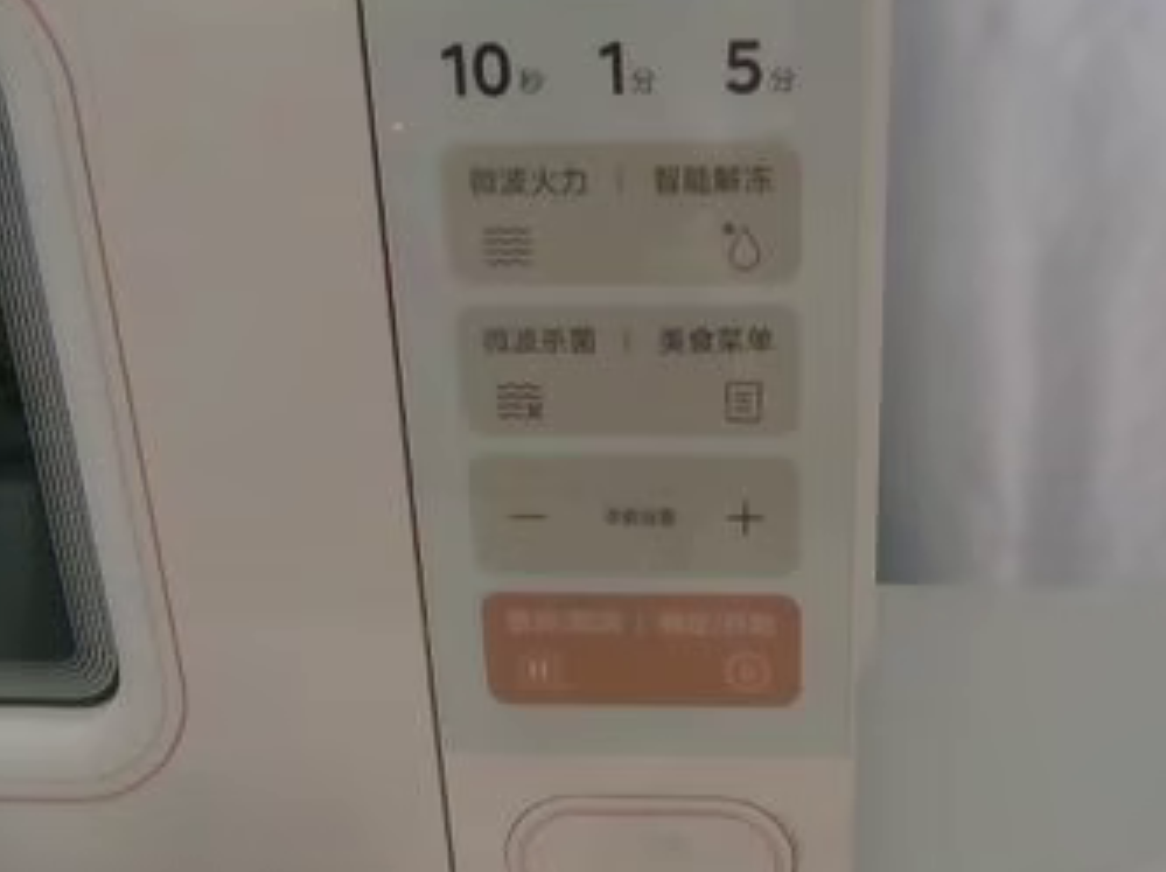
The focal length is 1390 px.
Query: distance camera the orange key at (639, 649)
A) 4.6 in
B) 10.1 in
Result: B)
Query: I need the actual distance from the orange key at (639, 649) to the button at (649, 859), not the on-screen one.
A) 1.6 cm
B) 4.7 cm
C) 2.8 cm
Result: B)
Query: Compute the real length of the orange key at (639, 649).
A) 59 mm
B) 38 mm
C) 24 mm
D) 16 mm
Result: A)
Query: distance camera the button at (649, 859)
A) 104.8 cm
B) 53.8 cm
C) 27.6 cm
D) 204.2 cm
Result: C)
